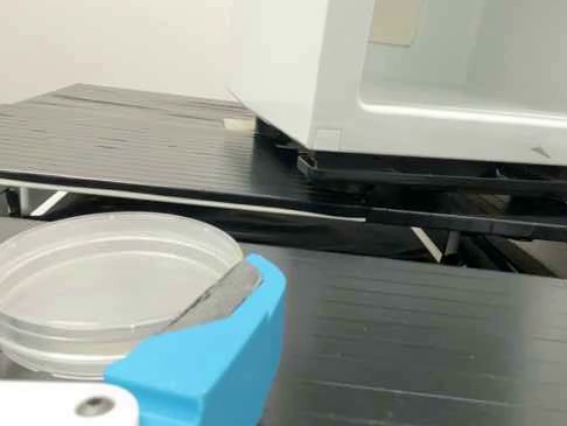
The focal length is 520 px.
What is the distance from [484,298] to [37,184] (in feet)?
0.934

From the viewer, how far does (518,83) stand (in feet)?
1.533

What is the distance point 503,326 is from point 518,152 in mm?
173

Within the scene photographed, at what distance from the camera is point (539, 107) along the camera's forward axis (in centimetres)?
44.1

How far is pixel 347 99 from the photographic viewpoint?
31.2 centimetres

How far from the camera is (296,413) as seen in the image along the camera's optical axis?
0.486 ft

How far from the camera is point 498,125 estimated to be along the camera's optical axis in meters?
0.338

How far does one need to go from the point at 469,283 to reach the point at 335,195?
128 mm

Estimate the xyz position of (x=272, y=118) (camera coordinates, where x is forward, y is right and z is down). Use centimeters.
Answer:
(39.1, -0.8, -7.0)

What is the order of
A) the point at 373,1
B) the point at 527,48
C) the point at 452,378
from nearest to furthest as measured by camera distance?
the point at 452,378, the point at 373,1, the point at 527,48

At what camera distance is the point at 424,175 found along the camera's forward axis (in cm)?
33.3

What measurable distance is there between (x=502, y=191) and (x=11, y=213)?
0.325 m

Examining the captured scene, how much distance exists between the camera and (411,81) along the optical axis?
0.537 metres

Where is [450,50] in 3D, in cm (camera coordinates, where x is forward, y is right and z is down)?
(52.8, 16.4, -15.9)

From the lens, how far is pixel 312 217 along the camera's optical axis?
0.346m

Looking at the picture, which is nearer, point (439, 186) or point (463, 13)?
point (439, 186)

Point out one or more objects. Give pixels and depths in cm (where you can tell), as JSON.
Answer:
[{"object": "bench", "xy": [425, 375], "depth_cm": 17.3}, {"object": "petri dish", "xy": [99, 285]}]

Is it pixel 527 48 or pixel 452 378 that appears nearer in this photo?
pixel 452 378
